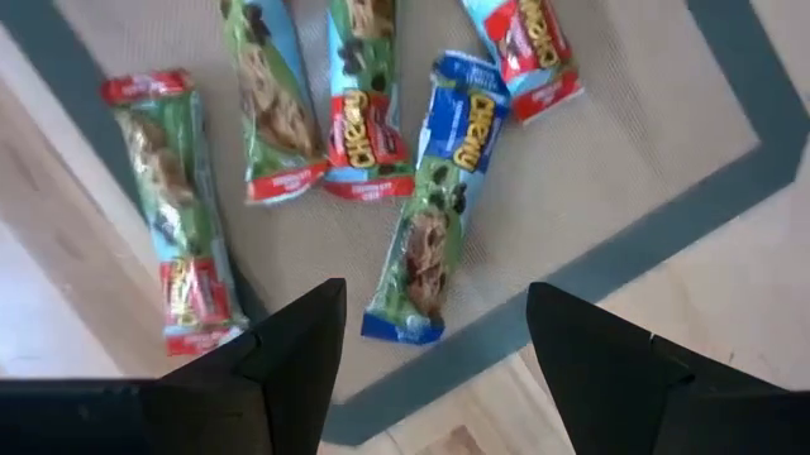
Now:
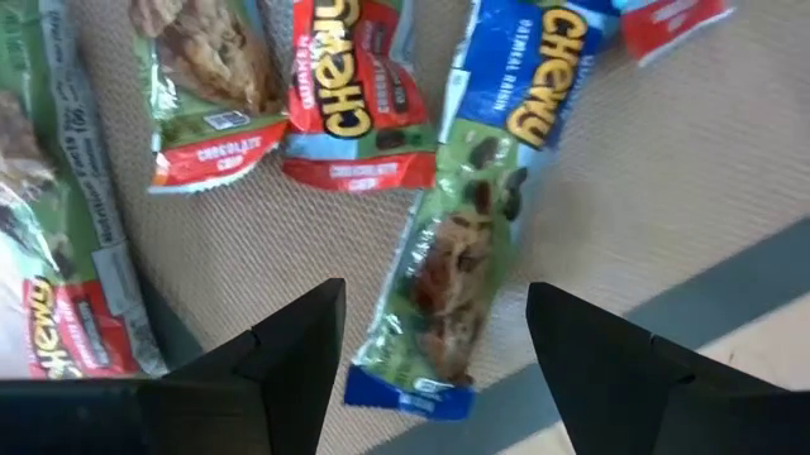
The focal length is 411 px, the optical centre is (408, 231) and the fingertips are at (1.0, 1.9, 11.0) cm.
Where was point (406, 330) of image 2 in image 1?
[400, 284]
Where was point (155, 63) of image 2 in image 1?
[253, 130]
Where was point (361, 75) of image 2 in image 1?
[369, 134]
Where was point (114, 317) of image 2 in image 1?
[219, 282]
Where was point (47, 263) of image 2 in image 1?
[182, 248]
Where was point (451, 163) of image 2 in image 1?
[422, 181]
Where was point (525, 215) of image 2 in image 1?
[469, 211]
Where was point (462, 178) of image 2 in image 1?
[429, 190]
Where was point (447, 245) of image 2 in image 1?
[421, 229]
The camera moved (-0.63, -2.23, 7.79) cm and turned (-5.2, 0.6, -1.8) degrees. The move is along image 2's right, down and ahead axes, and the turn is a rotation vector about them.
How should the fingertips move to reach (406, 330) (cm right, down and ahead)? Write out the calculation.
Same point in image 1: (400, 284)
Lens distortion: small
With the camera's turn undone = (400, 284) rotated by (5.2, -0.6, 1.8) degrees = (395, 246)
Shift in y = 246 − 330 = -84 px
Pixels from centre = 246 − 231 = 15 px
Depth = (focal length × move down − pixels from centre × move ahead) ÷ shift = (411 × (-2.23) − 15 × 7.79) ÷ (-84) = (-916.53 − 116.85) ÷ (-84) = -1033.38 ÷ (-84) = 12.3 cm
Right of the camera = (x − centre x) × depth ÷ focal length = (406 − 408) × 12.3 ÷ 411 = -0.1 cm
Down from the camera = (y − centre y) × depth ÷ focal length = (330 − 231) × 12.3 ÷ 411 = 3.0 cm
Offset = (right, down, depth) − fingertips = (-0.1, 3.0, 12.3) − (1.0, 1.9, 11.0) = (-1.1, 1.1, 1.3) cm
If I closed now, would that point be between the fingertips? maybe
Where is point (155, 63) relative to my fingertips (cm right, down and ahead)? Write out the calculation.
Same point in image 1: (253, 130)
Lens distortion: small
With the camera's turn undone = (253, 130) rotated by (5.2, -0.6, 1.8) degrees = (248, 84)
Shift in x = 248 − 155 = 93 px
Pixels from centre = 248 − 408 = -160 px
Depth = (focal length × move right − pixels from centre × move ahead) ÷ shift = (411 × (-0.63) − (-160) × 7.79) ÷ 93 = (-258.93 − (-1246.4)) ÷ 93 = 987.47 ÷ 93 = 10.6 cm
Right of the camera = (x − centre x) × depth ÷ focal length = (155 − 408) × 10.6 ÷ 411 = -6.5 cm
Down from the camera = (y − centre y) × depth ÷ focal length = (63 − 231) × 10.6 ÷ 411 = -4.3 cm
Offset = (right, down, depth) − fingertips = (-6.5, -4.3, 10.6) − (1.0, 1.9, 11.0) = (-7.5, -6.2, -0.4) cm
If I closed now, would that point be between the fingertips? no
